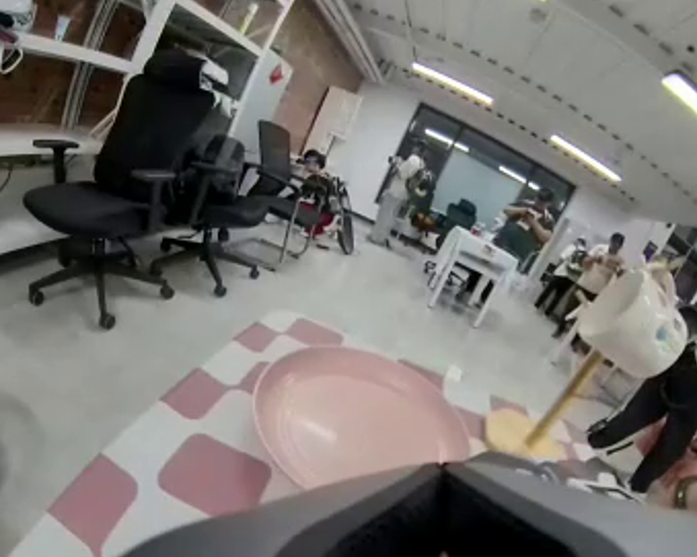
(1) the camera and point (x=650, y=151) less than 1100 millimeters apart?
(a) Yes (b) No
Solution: b
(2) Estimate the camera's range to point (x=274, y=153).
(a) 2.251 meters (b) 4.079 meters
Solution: a
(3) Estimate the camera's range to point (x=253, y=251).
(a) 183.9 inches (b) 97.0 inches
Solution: b
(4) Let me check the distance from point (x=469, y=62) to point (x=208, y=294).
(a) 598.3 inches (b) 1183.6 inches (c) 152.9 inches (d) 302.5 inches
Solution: c
